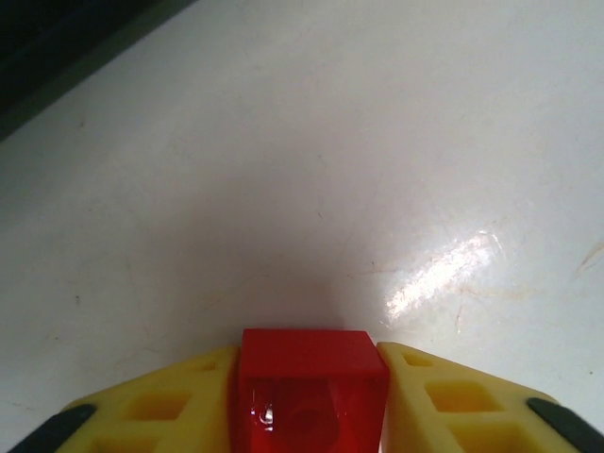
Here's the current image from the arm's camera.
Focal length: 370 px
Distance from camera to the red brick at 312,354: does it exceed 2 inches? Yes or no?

yes

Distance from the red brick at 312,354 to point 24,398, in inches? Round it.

3

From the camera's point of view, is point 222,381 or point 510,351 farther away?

point 510,351

